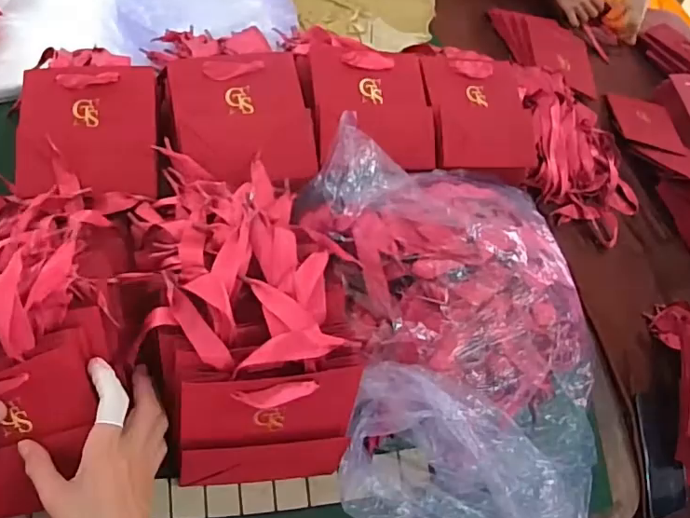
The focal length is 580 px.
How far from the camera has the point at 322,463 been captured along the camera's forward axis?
1.626 feet

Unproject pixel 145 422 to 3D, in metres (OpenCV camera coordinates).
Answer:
(-0.139, 0.122, 0.390)

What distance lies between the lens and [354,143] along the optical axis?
0.558 meters

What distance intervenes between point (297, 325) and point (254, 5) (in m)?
0.503

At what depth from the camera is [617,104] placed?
93.0cm

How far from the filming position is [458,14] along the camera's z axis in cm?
93.1

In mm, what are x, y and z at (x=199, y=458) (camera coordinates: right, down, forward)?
(-111, 166, 446)

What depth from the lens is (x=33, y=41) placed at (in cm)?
60.7

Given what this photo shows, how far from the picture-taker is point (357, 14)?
0.826m

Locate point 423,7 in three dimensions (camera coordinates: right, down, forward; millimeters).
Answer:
(155, -399, 885)

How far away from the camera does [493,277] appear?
0.518m

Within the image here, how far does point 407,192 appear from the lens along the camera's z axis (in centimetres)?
51.7

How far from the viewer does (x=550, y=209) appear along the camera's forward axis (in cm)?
75.0
